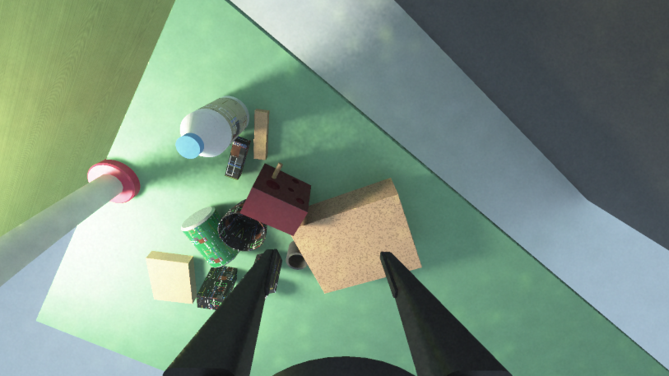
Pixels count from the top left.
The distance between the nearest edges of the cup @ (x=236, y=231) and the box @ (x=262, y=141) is 9 cm.
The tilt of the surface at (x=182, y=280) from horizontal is 0 deg.
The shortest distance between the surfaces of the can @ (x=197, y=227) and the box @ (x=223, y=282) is 5 cm.
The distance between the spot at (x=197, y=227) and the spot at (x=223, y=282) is 17 cm.
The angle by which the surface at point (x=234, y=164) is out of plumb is 90 deg.
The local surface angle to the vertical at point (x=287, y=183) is 0 deg.
